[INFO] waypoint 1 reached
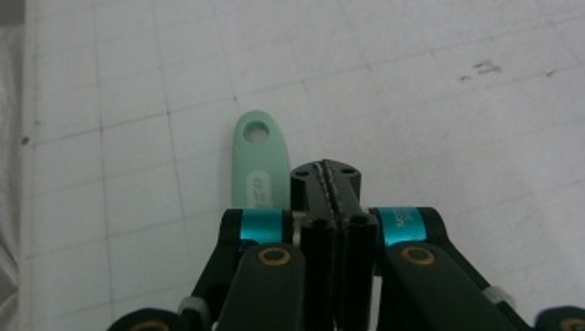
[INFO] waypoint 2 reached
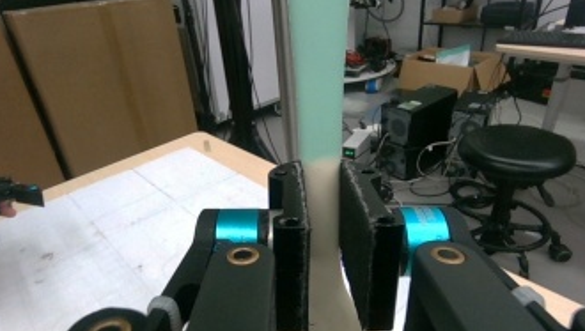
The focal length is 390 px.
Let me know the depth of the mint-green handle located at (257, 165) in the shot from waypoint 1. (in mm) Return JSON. {"estimate_mm": 123}
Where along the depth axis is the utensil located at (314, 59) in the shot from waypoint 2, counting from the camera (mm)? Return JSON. {"estimate_mm": 92}
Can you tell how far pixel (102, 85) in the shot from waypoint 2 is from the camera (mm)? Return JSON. {"estimate_mm": 1854}
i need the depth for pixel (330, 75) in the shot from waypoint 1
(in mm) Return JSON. {"estimate_mm": 138}
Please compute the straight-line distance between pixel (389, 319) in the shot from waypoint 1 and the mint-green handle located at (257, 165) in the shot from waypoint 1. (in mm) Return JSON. {"estimate_mm": 68}
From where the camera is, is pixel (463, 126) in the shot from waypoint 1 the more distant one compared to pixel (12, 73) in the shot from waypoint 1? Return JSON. {"estimate": false}
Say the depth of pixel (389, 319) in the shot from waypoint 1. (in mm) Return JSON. {"estimate_mm": 68}
